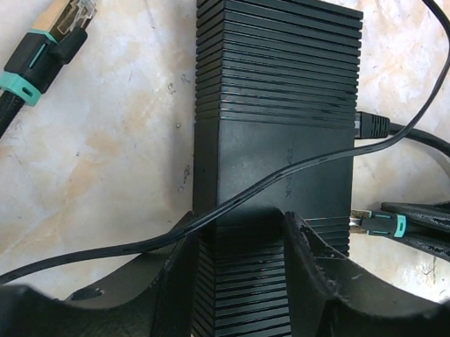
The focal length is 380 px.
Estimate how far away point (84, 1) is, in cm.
12.8
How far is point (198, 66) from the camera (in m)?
0.15
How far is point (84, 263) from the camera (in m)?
0.14
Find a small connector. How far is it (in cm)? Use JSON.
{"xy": [52, 42], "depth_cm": 12.0}
